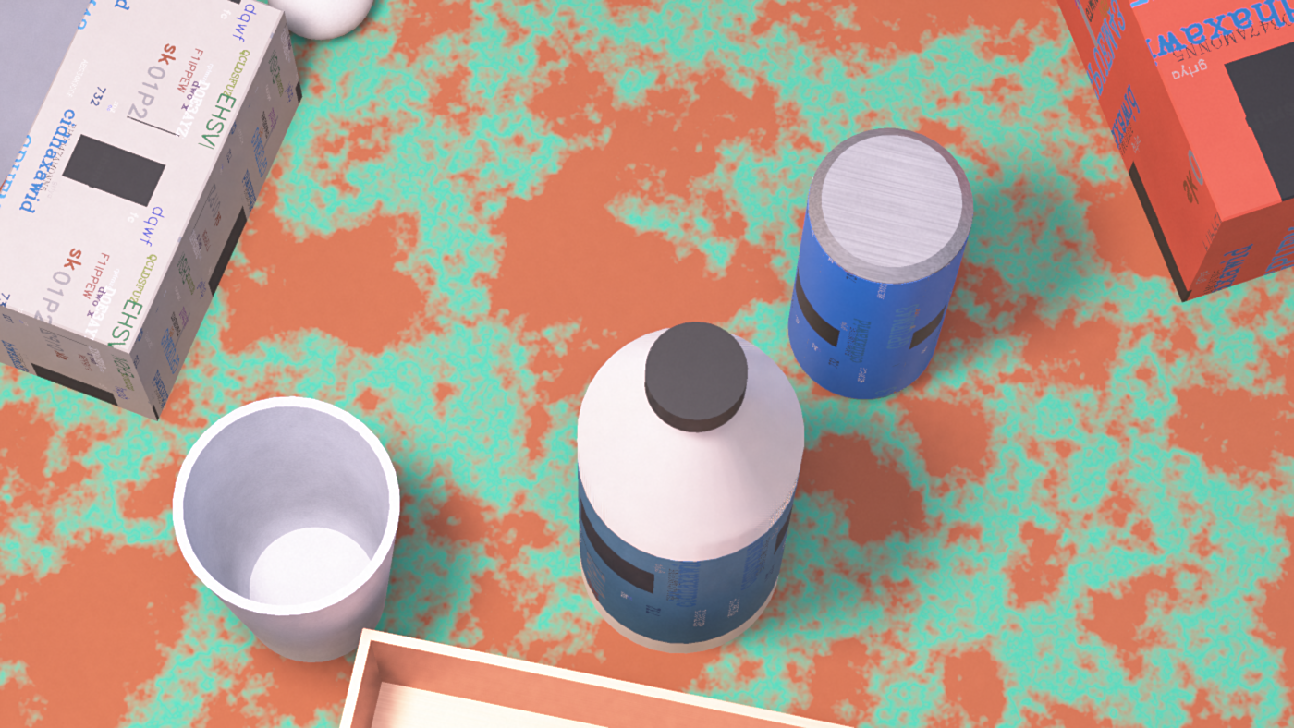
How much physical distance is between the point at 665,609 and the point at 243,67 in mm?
233

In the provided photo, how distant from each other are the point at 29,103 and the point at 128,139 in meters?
0.816

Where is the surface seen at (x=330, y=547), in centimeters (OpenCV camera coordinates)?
(-11.0, 6.4, 122.0)

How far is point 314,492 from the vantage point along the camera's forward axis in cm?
119.1

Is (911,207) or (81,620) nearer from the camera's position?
(911,207)

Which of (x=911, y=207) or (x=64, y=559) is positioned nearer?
(x=911, y=207)

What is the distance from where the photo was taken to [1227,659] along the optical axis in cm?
121.6

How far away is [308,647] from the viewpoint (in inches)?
46.24

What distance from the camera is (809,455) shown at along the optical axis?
48.69 inches

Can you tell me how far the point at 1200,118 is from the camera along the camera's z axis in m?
1.185

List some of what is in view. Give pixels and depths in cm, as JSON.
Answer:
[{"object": "bottle", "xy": [686, 486], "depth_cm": 105.5}, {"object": "can", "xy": [878, 261], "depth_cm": 111.7}]

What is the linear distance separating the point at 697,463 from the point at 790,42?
0.281 meters

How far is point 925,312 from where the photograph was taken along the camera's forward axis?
116.0 centimetres

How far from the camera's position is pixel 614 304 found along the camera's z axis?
1.253 meters

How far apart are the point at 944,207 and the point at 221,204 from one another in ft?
0.845

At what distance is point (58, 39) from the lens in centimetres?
199.1

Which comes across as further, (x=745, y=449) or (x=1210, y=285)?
(x=1210, y=285)

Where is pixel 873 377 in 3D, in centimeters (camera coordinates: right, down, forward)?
(7.8, 0.5, 121.4)
